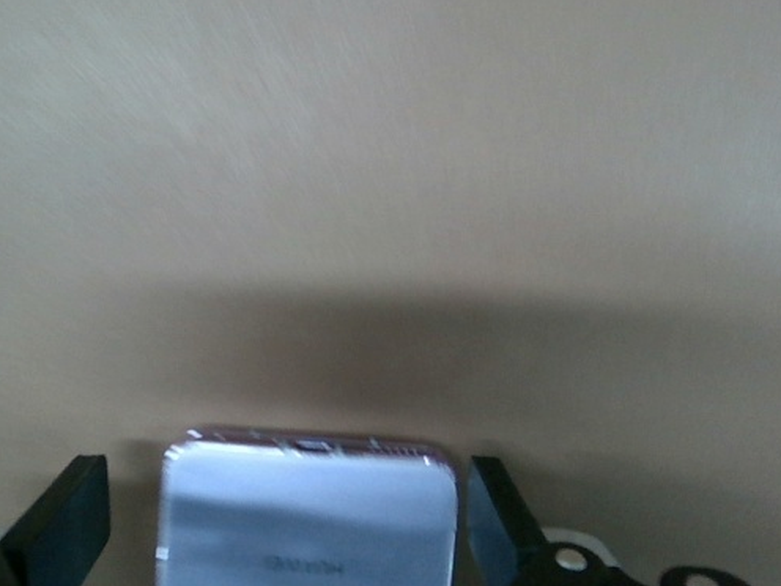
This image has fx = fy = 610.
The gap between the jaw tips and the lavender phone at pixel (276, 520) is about 2 cm.
